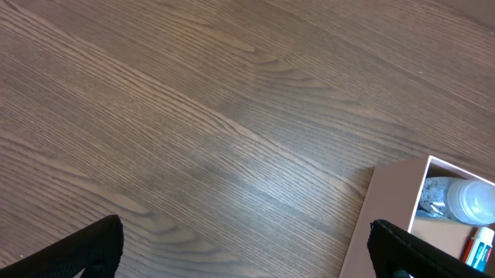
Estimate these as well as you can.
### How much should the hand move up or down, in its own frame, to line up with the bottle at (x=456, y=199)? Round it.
Move 9 cm down.

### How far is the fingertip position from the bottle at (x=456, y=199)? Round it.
25 cm from the fingertips.

